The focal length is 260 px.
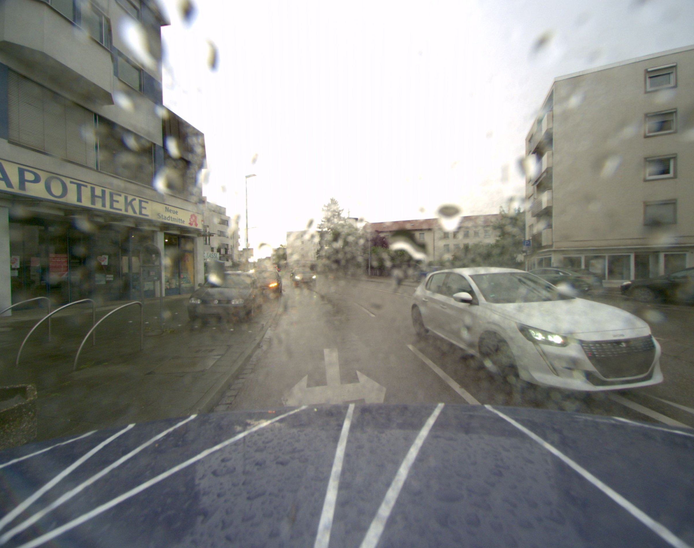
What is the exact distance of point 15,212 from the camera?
297 inches

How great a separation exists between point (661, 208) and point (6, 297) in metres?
30.3

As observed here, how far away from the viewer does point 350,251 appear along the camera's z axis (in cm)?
4734

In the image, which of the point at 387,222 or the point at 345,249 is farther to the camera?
the point at 387,222

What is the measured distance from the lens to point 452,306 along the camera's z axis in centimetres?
388

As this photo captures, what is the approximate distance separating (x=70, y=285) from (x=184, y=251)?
188 inches

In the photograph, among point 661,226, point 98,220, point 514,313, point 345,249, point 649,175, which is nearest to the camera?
point 514,313

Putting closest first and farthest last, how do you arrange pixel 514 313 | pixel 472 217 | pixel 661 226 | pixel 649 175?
1. pixel 514 313
2. pixel 661 226
3. pixel 649 175
4. pixel 472 217

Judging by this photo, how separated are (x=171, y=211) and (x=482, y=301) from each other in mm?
13880

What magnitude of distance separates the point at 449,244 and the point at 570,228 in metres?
36.3

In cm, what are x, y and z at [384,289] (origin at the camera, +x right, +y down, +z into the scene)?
(251, 104, 1749)

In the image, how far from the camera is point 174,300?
1238 cm

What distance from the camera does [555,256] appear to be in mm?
18148

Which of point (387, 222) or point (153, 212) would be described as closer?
point (153, 212)

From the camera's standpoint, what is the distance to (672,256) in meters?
16.7

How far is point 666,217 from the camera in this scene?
1568 cm

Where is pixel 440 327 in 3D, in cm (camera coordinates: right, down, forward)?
(165, 94, 459)

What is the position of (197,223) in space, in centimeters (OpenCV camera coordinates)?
(-796, -269, 1432)

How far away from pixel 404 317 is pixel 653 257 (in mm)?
19801

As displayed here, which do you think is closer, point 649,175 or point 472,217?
point 649,175

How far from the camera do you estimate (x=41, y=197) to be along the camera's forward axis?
26.5 feet

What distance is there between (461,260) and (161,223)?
110 feet

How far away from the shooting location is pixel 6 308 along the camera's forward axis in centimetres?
755
